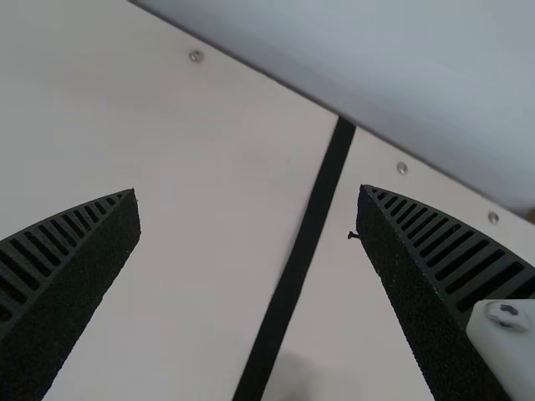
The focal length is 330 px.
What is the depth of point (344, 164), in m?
0.348
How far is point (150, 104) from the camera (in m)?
0.301
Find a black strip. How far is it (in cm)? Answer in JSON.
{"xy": [255, 376], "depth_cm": 27.8}
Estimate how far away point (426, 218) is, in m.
0.092
